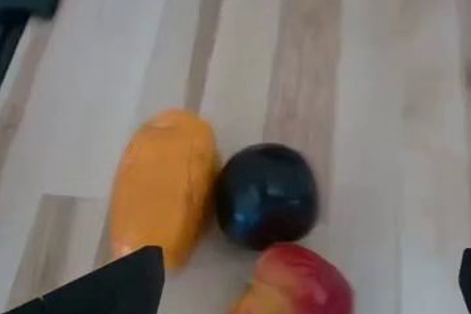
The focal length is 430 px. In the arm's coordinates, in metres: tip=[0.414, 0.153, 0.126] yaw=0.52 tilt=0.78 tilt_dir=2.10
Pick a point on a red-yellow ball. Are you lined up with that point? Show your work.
Red-yellow ball: pixel (290, 309)
Going straight down, the gripper lands at: (301, 312)
Error right in the image ~ -0.005 m
Error up in the image ~ 0.002 m
Image right, in the arm's axes = (cos(yaw), sin(yaw)) = (cos(0.52), sin(0.52)) = (0.868, 0.497)
Image up, in the arm's axes = (-sin(yaw), cos(yaw)) = (-0.497, 0.868)
Move = error right * image right + error up * image up = -0.005 * (0.868, 0.497) + 0.002 * (-0.497, 0.868) = (-0.005, -0.001) m
New position = tip + move = (0.414, 0.153) + (-0.005, -0.001) = (0.409, 0.152) m
Length of the move = sqrt((-0.005)**2 + (-0.001)**2) = 0.005 m
Lined up (within 0.02 m)? 0.005 < 0.02, so yes
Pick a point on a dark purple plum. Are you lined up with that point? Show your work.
Dark purple plum: pixel (265, 195)
Going straight down, the gripper lands at: (301, 312)
Error right in the image ~ -0.016 m
Error up in the image ~ 0.056 m
Image right, in the arm's axes = (cos(yaw), sin(yaw)) = (cos(0.52), sin(0.52)) = (0.868, 0.497)
Image up, in the arm's axes = (-sin(yaw), cos(yaw)) = (-0.497, 0.868)
Move = error right * image right + error up * image up = -0.016 * (0.868, 0.497) + 0.056 * (-0.497, 0.868) = (-0.042, 0.041) m
New position = tip + move = (0.414, 0.153) + (-0.042, 0.041) = (0.372, 0.194) m
Length of the move = sqrt((-0.042)**2 + 0.041**2) = 0.059 m
Lined up (within 0.02 m)? 0.059 >= 0.02, so no
